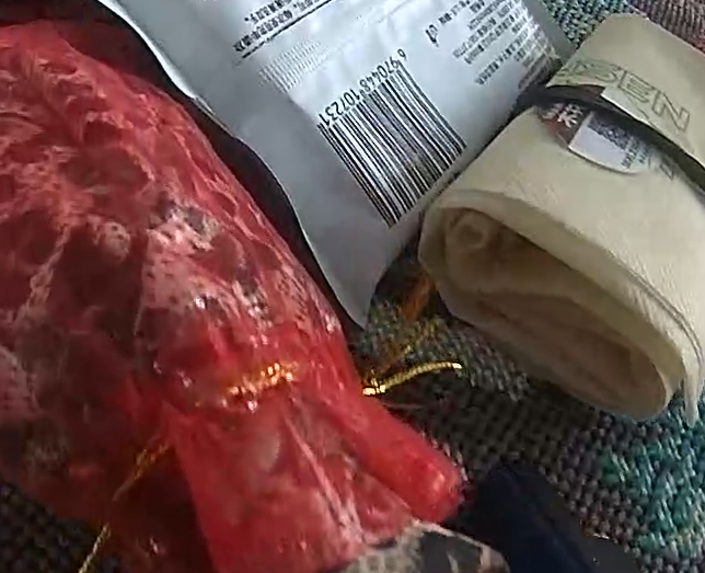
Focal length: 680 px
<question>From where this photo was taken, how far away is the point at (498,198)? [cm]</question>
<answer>12.0 cm.</answer>
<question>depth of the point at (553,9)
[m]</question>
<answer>0.224 m.</answer>
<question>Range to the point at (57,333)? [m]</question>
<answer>0.071 m.</answer>
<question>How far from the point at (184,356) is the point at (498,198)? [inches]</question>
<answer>2.7 in.</answer>
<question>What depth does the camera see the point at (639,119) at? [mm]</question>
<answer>140 mm.</answer>
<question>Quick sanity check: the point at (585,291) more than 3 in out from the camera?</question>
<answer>Yes.</answer>
